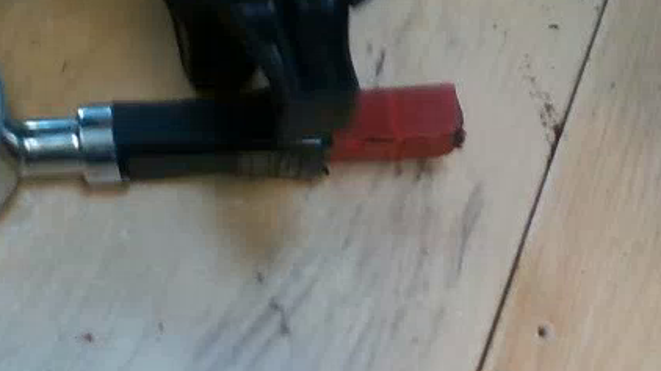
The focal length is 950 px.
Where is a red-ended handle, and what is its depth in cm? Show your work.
Pixel: (417, 121)
Edge pixels: (392, 88), (397, 158)
Apparent size = √((397 - 392)² + (158 - 88)²) = 70 px
Real size ≈ 2.4 cm
Distance from the camera = focal length × real size / apparent size = 950 × 2.4 / 70 = 32.6 cm
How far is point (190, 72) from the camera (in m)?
0.338
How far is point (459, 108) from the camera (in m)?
0.328
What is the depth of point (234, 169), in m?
0.328
